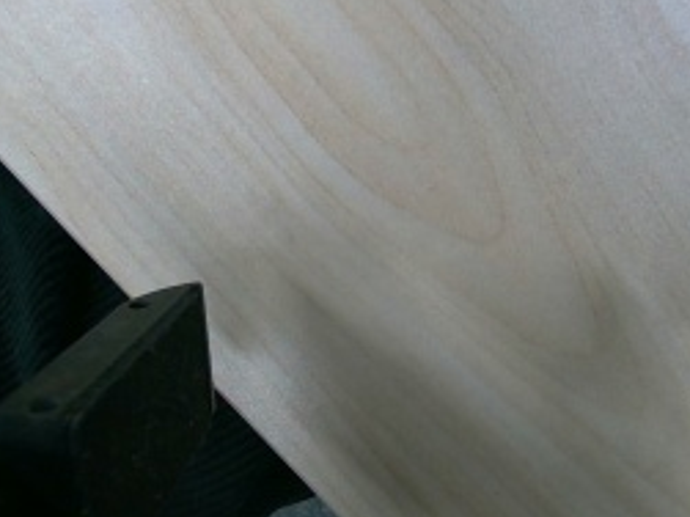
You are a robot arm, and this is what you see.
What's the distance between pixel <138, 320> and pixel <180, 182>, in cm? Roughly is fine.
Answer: About 4 centimeters apart.
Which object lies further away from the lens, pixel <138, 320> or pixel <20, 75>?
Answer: Pixel <20, 75> is the more distant one.
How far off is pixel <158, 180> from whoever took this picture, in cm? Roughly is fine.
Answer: Roughly 12 centimeters.
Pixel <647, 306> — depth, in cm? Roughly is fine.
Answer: 11 centimeters from the camera.
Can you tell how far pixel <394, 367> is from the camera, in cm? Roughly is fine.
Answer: 12 centimeters from the camera.
